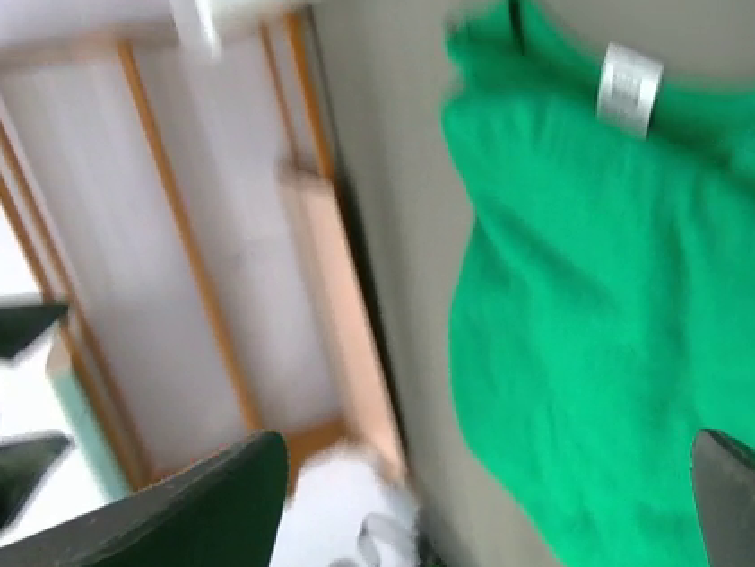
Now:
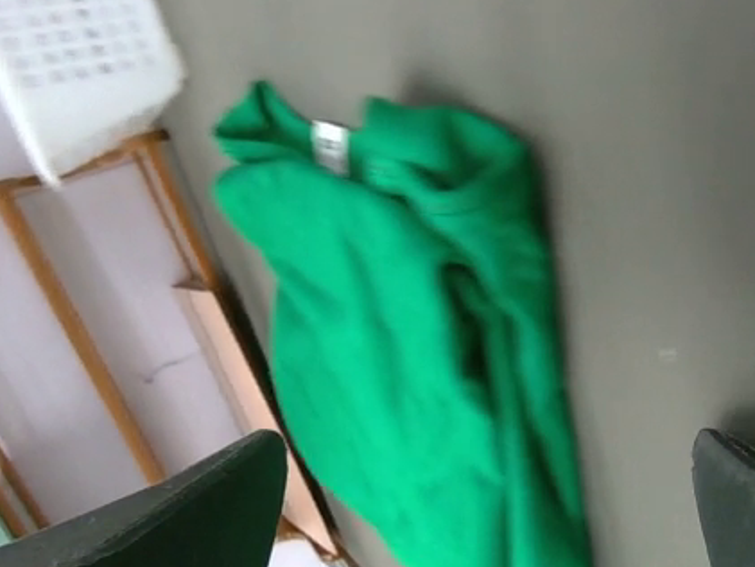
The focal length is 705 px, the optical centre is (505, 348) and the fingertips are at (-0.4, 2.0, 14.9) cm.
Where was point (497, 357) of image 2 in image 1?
out of view
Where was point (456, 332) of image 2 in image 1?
out of view
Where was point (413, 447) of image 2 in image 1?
[661, 472]
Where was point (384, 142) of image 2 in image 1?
out of view
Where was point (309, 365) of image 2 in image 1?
[501, 328]
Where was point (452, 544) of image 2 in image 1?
out of view
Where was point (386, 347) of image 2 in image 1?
[675, 362]
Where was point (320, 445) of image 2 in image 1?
[477, 407]
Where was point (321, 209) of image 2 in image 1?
[620, 177]
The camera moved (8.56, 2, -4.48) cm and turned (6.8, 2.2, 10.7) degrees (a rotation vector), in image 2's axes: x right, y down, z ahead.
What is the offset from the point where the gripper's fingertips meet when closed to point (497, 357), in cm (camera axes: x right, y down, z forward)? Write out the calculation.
Same point in image 1: out of view, so can't triangulate
Depth by eye ≈ 18.8 cm
Right of the camera = (x - centre x) · depth / focal length = (497 - 505) · 18.8 / 705 = -0.2 cm
Down from the camera = (y - centre y) · depth / focal length = (357 - 348) · 18.8 / 705 = 0.2 cm
From the fingertips = (right, down, depth) - fingertips = (-0.2, 0.2, 18.8) - (-0.4, 2.0, 14.9) = (0.2, -1.8, 3.9) cm
Would closing now pinch that exact spot? no
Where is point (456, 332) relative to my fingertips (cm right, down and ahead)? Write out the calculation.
Same point in image 1: out of view, so can't triangulate
Depth by eye ≈ 19.2 cm
Right of the camera = (x - centre x) · depth / focal length = (456 - 505) · 19.2 / 705 = -1.3 cm
Down from the camera = (y - centre y) · depth / focal length = (332 - 348) · 19.2 / 705 = -0.4 cm
From the fingertips = (right, down, depth) - fingertips = (-1.3, -0.4, 19.2) - (-0.4, 2.0, 14.9) = (-0.9, -2.4, 4.3) cm
Would closing now pinch that exact spot? no
